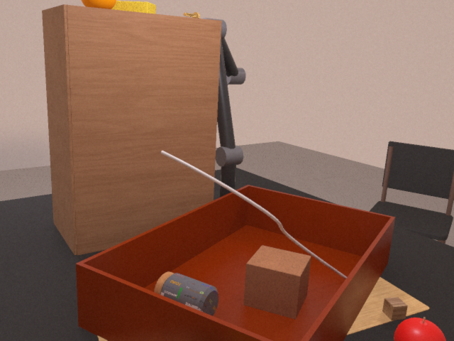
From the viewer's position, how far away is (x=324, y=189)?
459.1 cm

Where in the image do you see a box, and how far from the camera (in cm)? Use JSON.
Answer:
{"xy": [277, 281], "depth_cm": 80.3}

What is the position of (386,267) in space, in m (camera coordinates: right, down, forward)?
(0.383, 0.232, 1.037)

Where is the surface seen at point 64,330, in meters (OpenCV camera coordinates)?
(-0.278, 0.275, 0.744)

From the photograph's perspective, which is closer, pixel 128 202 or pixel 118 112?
pixel 118 112

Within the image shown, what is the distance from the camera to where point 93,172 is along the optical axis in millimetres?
989

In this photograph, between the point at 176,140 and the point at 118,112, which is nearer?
the point at 118,112

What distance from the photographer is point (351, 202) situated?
419.7 centimetres

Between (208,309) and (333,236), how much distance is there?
46.3cm

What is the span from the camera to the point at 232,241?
44.54 inches

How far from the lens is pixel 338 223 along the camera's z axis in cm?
109.7

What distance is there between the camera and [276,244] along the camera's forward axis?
112.8 cm

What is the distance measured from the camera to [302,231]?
1.155 meters

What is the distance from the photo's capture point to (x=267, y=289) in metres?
0.814

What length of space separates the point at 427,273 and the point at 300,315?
390 mm

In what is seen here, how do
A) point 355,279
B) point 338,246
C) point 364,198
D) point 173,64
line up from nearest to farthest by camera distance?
point 355,279 < point 173,64 < point 338,246 < point 364,198

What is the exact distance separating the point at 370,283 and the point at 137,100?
64.8 centimetres

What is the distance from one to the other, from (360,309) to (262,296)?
195 mm
